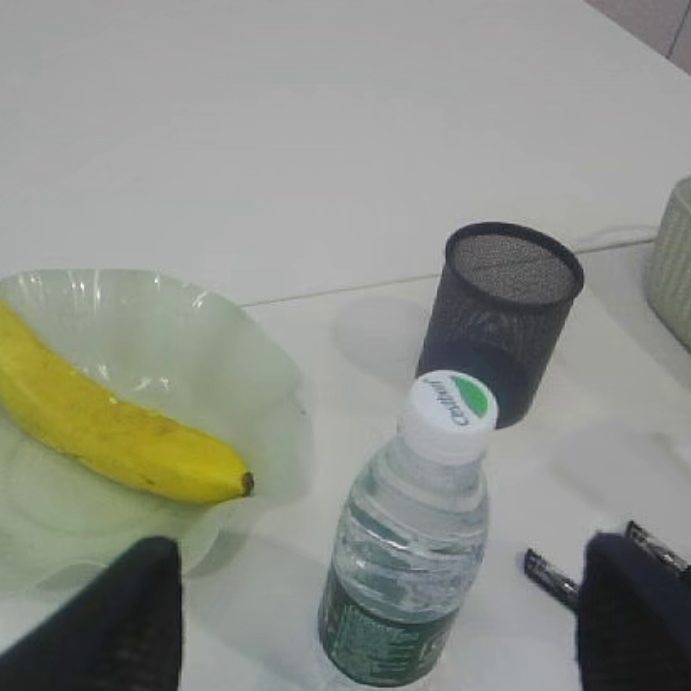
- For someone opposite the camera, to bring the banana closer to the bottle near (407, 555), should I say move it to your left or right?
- left
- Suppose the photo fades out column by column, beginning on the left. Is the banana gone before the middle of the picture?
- yes
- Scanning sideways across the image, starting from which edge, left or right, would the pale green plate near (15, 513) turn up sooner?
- left
